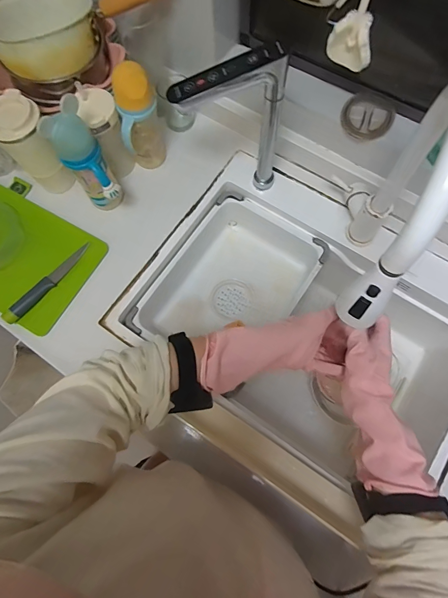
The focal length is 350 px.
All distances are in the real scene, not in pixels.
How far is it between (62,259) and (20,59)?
343 mm

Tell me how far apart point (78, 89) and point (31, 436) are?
571 mm

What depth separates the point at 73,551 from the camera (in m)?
0.227

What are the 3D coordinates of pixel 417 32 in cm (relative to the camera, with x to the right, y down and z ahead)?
(30.1, -41.5, 54.1)

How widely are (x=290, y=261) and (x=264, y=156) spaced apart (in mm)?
248

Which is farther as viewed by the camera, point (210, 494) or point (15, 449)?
point (210, 494)

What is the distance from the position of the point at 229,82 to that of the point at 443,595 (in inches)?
23.41

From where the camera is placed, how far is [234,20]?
0.615m

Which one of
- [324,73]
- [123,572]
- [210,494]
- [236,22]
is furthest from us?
[236,22]

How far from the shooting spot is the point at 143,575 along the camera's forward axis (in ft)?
0.813

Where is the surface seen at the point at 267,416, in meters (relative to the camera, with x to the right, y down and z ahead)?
(0.106, 0.286, 0.842)

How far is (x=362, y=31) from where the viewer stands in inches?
18.29

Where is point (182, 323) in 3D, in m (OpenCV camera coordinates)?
(-0.089, 0.052, 0.745)

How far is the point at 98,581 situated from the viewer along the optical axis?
221mm

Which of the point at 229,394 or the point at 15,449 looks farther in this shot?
the point at 229,394

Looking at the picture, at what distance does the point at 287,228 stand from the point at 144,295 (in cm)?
31.9

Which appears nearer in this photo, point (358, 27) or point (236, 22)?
point (358, 27)

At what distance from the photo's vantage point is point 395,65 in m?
0.605

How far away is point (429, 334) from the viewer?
783 mm

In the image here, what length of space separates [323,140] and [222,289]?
39.5cm

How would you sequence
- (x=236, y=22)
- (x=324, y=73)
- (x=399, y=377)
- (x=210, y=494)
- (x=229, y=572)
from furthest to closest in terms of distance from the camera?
(x=399, y=377) → (x=236, y=22) → (x=324, y=73) → (x=210, y=494) → (x=229, y=572)

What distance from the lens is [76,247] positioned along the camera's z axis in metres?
0.665

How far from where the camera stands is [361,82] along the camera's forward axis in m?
0.585
